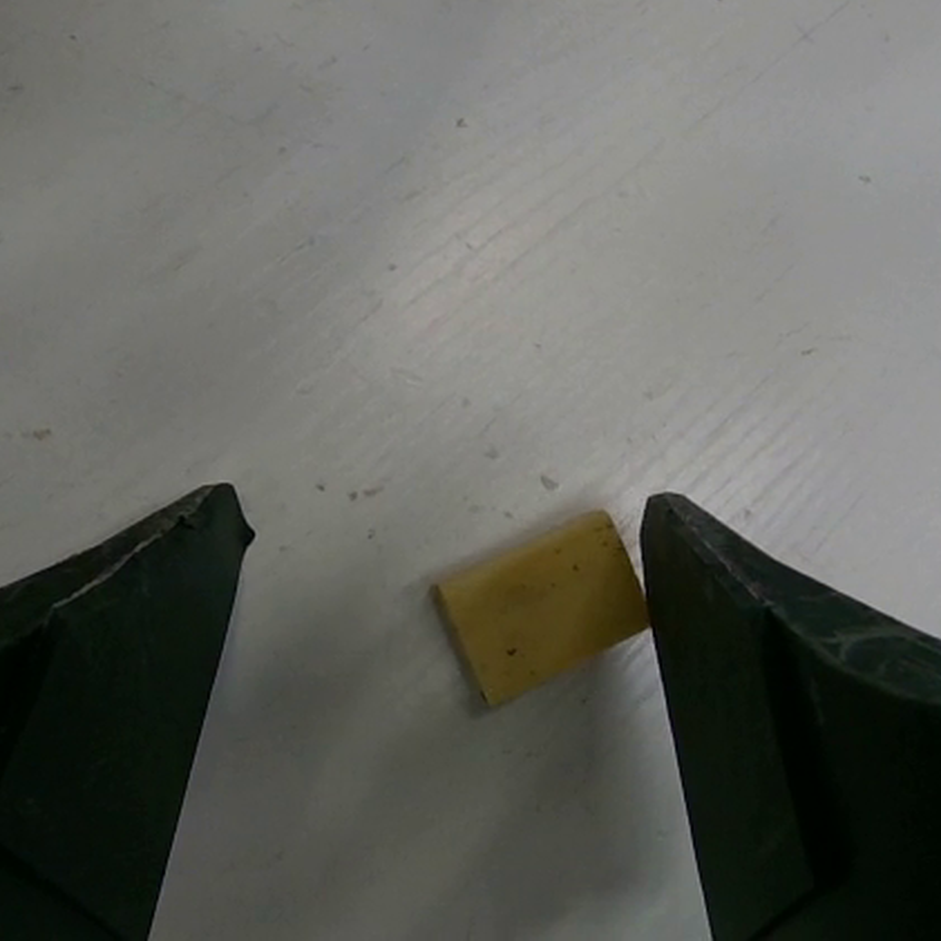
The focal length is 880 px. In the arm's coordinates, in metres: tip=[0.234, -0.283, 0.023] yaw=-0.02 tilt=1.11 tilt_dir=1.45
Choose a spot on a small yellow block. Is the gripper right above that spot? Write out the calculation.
Small yellow block: at (559, 600)
Where the gripper would land: (431, 516)
Gap right in the picture ≈ 0.020 m
Gap up in the picture ≈ -0.015 m
Picture right, in the arm's axes = (cos(yaw), sin(yaw)) = (cos(-0.02), sin(-0.02)) = (1.000, -0.020)
Picture up, in the arm's axes = (-sin(yaw), cos(yaw)) = (0.020, 1.000)
Move = gap right × picture right + gap up × picture up = 0.020 × (1.000, -0.020) + (-0.015) × (0.020, 1.000) = (0.020, -0.015) m
Goal = tip + move = (0.234, -0.283) + (0.020, -0.015) = (0.254, -0.298) m
Distance to move = √(0.020² + (-0.015)²) = 0.025 m
Lined up (within 0.02 m)? 0.025 ≥ 0.02, so no
